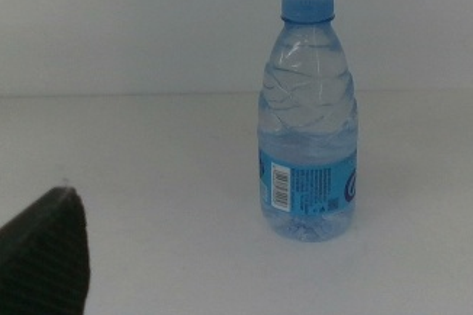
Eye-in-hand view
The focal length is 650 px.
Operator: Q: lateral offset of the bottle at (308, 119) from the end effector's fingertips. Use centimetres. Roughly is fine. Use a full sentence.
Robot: To be in line with the bottle at (308, 119), the fingertips should slide 3 centimeters to the right.
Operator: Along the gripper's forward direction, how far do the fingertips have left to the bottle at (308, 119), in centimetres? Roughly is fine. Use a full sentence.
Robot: Moving straight along its axis, the tool tip reaches the level of the bottle at (308, 119) after 26 centimeters.
